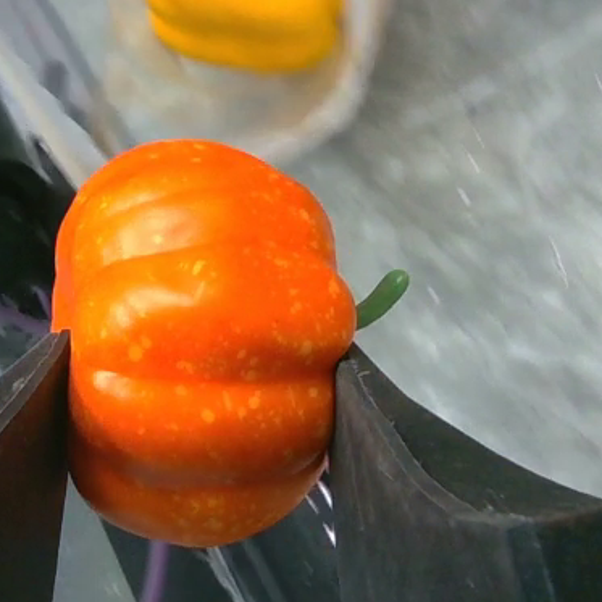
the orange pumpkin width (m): 0.050
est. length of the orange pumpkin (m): 0.077
